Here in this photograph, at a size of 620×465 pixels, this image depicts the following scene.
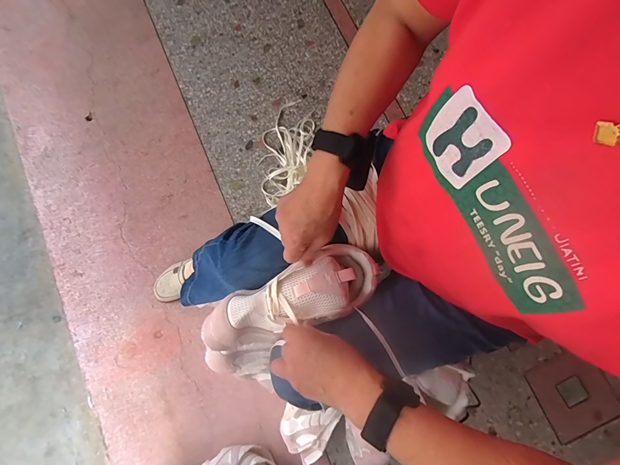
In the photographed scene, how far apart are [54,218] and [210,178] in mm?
487

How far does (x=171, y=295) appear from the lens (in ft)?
2.90

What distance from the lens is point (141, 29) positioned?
3.993 ft

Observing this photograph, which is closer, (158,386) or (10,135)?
(158,386)

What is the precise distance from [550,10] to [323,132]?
9.04 inches

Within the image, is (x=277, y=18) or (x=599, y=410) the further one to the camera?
(x=277, y=18)

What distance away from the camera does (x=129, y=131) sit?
1080 millimetres

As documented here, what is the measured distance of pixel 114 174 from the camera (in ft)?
3.39

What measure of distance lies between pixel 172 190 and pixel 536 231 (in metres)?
0.96

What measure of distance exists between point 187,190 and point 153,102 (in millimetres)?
333

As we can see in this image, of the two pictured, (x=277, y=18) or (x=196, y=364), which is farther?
(x=277, y=18)

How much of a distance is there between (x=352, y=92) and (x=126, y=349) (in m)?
0.90

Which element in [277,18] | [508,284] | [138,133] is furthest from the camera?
[277,18]

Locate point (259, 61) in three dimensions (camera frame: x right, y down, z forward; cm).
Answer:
(-16.6, -56.3, 112.0)

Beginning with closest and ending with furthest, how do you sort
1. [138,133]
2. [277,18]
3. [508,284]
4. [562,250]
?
[562,250] → [508,284] → [138,133] → [277,18]

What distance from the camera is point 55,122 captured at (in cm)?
112.3

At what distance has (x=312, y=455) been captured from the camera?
752 mm

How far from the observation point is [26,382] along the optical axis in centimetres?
95.0

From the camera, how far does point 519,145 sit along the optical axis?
0.22m

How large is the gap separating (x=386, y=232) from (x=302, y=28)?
3.293ft

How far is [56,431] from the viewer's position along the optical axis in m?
0.92

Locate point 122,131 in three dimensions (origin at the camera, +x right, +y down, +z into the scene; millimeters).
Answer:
(-597, -320, 1082)

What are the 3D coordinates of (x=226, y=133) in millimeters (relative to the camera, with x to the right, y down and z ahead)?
(-256, -302, 1039)
